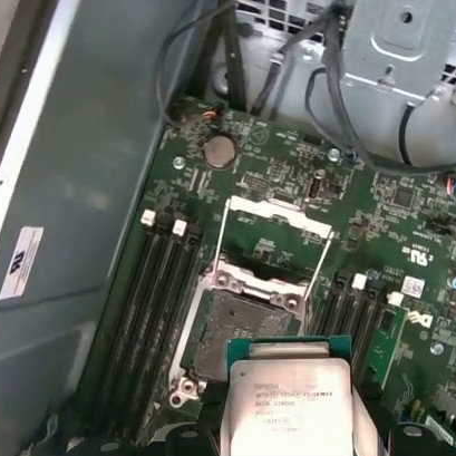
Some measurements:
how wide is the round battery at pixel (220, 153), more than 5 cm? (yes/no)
no
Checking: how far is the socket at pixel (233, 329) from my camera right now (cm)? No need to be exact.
roughly 28 cm
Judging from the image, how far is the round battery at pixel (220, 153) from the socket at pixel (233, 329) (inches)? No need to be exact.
roughly 4 in
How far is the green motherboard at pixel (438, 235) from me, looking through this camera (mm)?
roughly 285 mm
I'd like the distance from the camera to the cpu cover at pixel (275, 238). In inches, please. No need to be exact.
roughly 11 in
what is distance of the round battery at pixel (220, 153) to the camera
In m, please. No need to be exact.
roughly 0.28 m
